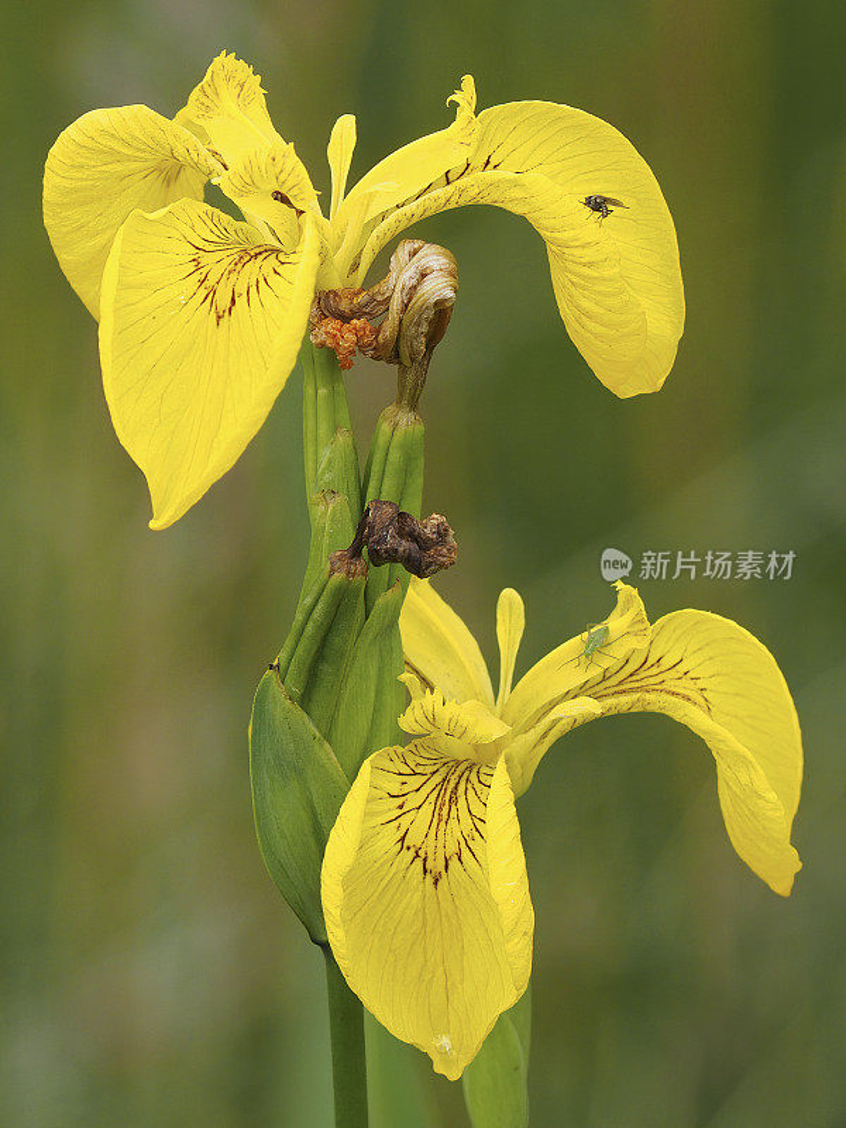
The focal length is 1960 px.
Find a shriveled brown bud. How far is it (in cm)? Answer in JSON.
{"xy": [401, 312], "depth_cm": 27.4}
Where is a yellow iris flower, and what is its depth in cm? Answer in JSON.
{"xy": [270, 268], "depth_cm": 26.3}
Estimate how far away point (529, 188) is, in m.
0.28
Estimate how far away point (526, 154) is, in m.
0.29
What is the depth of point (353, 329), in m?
0.27
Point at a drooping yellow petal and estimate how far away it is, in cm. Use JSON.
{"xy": [429, 898], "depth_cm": 27.8}
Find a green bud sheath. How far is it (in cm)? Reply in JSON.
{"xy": [292, 797], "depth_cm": 28.2}
